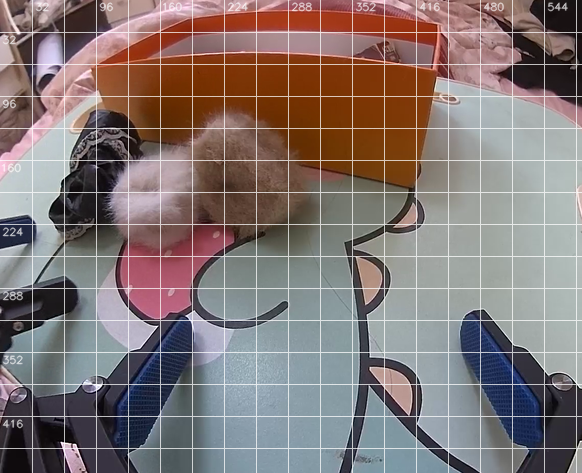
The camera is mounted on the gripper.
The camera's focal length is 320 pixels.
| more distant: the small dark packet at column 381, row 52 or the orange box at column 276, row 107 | The small dark packet |
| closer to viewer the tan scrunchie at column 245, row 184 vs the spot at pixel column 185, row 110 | The tan scrunchie at column 245, row 184 |
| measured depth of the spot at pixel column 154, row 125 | 20.1 cm |
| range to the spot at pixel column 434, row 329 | 11.0 cm |
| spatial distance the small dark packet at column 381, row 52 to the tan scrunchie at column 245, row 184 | 15.4 cm |
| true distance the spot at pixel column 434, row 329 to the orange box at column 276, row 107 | 12.8 cm |
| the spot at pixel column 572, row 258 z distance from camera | 11.7 cm |
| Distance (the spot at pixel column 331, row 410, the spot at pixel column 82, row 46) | 202.3 cm |
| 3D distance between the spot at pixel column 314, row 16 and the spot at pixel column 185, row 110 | 13.6 cm |
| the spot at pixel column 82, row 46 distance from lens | 125.8 cm |
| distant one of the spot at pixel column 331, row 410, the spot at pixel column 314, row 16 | The spot at pixel column 314, row 16 |
